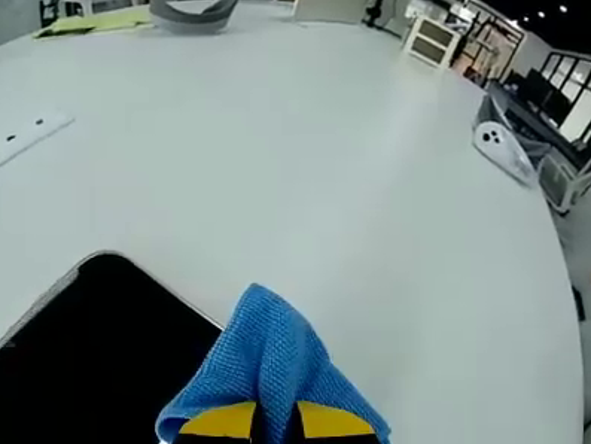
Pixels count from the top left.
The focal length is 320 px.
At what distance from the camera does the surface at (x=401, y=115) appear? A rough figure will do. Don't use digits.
Forty-four centimetres.
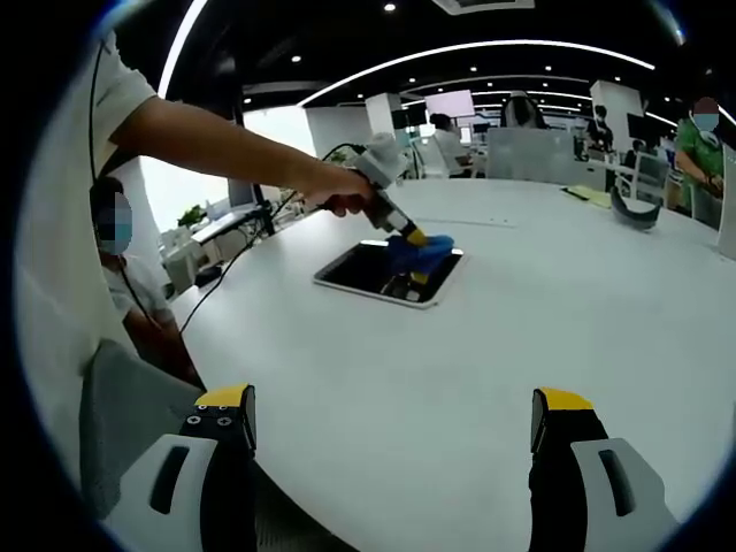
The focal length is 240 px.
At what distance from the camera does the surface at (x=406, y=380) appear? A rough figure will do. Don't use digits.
Twenty-one centimetres.
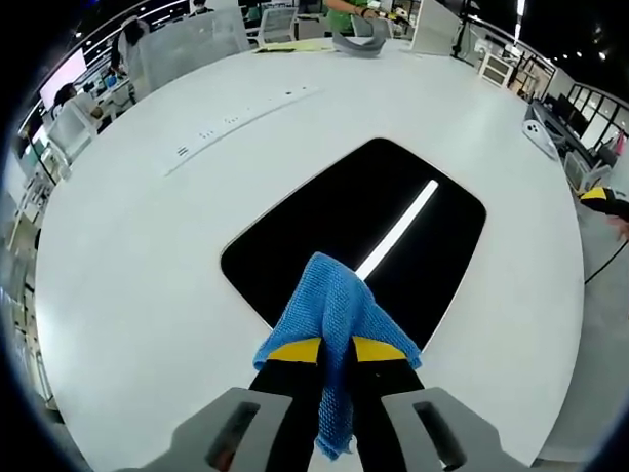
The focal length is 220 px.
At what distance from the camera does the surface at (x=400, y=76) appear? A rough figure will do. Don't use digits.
Forty centimetres.
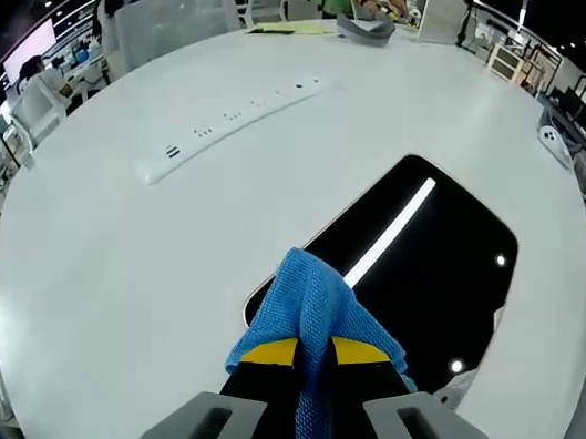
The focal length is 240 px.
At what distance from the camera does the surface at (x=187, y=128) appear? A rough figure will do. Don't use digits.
Twenty-five centimetres.
